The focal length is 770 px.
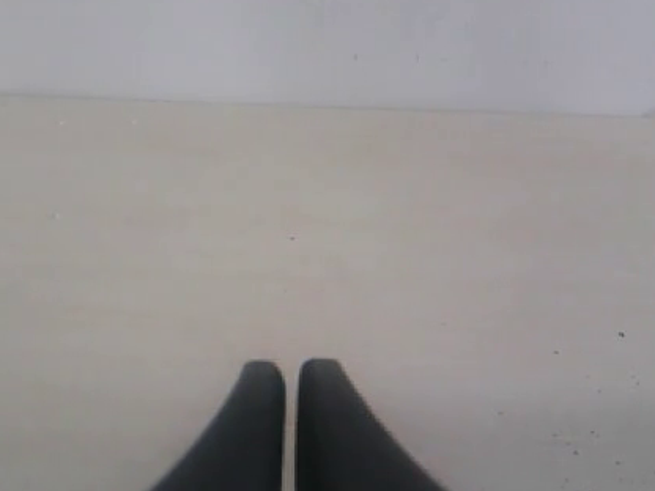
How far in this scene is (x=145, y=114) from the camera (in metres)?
0.63

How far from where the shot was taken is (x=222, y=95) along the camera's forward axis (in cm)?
65.0

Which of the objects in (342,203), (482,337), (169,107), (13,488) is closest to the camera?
(13,488)

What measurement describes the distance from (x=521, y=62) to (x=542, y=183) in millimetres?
144

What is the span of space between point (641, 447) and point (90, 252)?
0.987 feet

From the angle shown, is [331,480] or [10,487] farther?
[10,487]

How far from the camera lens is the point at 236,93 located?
649 millimetres

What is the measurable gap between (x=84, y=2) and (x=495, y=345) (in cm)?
43.5

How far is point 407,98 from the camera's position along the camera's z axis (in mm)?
643

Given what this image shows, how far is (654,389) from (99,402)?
245 mm

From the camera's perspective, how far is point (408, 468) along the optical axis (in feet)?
0.28

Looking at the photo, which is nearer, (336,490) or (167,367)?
(336,490)

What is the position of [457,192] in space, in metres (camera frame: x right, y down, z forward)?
(0.085, -0.035, 0.511)

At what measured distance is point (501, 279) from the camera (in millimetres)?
424

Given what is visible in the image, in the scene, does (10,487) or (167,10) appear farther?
(167,10)

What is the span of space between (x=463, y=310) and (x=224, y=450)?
12.69 inches

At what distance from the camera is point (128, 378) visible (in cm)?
35.3

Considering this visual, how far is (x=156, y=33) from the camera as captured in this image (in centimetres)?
62.4

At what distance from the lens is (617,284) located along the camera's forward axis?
42.2 centimetres

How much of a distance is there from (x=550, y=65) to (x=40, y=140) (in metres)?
0.40

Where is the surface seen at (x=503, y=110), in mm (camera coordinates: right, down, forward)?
(144, -110, 644)

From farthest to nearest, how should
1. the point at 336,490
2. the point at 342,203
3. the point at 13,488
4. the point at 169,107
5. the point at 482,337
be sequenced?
the point at 169,107
the point at 342,203
the point at 482,337
the point at 13,488
the point at 336,490

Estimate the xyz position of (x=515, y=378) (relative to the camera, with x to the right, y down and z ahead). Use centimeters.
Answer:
(8.5, 6.0, 35.5)
